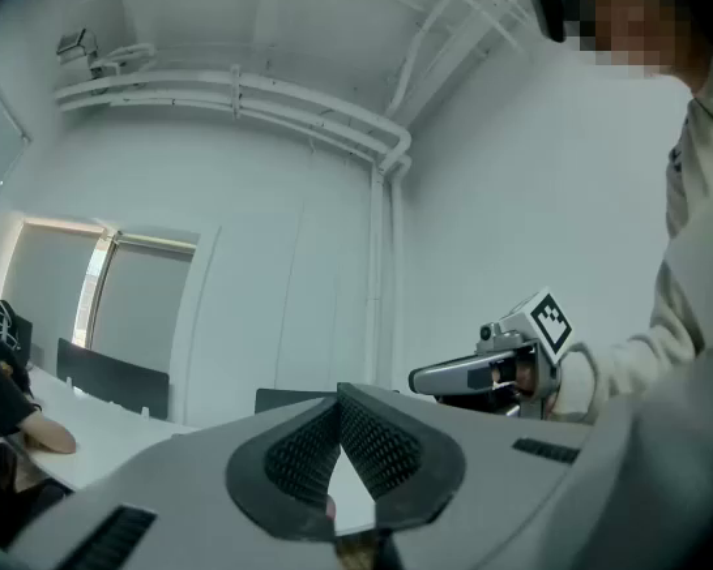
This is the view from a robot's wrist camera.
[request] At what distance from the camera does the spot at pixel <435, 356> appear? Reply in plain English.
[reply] The depth is 41.9 inches.
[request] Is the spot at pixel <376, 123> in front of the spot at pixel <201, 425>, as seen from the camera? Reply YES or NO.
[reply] NO
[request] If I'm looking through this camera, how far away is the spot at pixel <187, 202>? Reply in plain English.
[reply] Close to 36.7 inches.
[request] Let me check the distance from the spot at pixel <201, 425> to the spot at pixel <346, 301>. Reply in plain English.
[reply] The distance is about 43.4 inches.
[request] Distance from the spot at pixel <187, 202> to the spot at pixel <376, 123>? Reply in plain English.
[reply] Best guess: 56.4 inches.
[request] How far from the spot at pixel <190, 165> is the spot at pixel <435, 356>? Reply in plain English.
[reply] Roughly 80.7 inches in a straight line.
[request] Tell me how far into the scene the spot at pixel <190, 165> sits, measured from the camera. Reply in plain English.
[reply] Estimated at 38.6 inches.
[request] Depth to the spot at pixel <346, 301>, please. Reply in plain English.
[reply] 48.9 inches.
